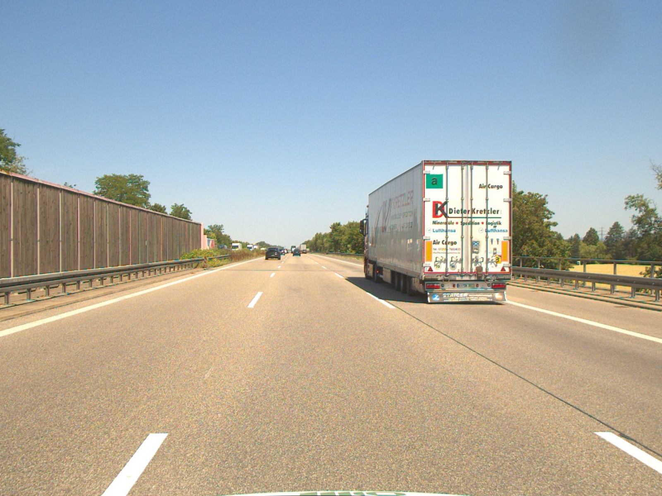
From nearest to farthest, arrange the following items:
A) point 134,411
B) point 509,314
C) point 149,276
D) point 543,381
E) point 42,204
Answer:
point 134,411 → point 543,381 → point 509,314 → point 42,204 → point 149,276

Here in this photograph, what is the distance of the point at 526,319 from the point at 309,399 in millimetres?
9295

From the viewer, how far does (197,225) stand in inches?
2220

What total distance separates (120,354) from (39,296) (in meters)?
10.7

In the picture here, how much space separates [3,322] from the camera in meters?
13.3

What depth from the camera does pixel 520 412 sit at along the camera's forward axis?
20.8 feet

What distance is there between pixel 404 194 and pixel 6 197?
12.2 metres

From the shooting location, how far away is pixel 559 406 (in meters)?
6.67

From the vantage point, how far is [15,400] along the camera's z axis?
666 centimetres

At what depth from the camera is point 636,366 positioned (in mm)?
9161

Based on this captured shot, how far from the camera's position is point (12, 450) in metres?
5.09

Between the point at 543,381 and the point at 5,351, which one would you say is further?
the point at 5,351

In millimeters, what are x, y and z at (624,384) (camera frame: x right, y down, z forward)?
(3419, 1521, 7867)

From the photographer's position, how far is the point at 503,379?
804cm

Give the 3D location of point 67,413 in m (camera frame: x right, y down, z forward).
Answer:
(-2.47, 1.48, 6.21)

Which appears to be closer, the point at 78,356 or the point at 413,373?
the point at 413,373

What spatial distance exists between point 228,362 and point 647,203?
5968 centimetres

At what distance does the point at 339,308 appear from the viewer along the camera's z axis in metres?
17.3

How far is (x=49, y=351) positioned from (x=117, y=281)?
18.3m

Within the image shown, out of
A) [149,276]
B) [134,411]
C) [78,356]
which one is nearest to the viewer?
[134,411]

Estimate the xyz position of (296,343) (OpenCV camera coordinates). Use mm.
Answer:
(-574, 1496, 10997)

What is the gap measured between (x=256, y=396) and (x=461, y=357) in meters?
3.72

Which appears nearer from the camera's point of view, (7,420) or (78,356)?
(7,420)
